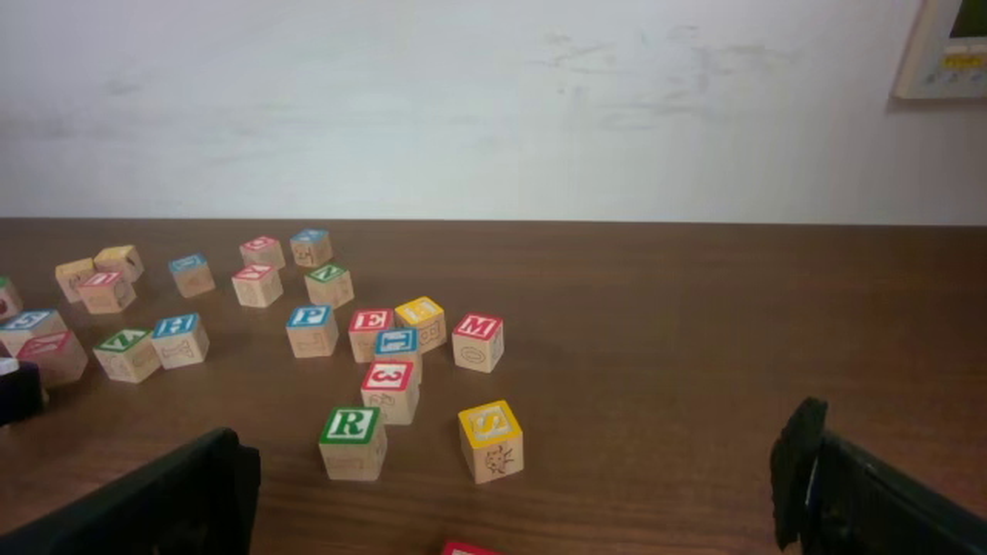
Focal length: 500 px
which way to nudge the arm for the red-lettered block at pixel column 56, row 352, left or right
Left.
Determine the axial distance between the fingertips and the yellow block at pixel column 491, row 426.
16 cm.
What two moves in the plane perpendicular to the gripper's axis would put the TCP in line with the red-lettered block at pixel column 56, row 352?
33 cm to the left, 14 cm down.
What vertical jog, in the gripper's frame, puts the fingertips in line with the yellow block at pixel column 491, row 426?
13 cm down.
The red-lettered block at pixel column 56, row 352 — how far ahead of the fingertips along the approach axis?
25 cm.
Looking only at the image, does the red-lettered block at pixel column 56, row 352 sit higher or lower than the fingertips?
Higher.
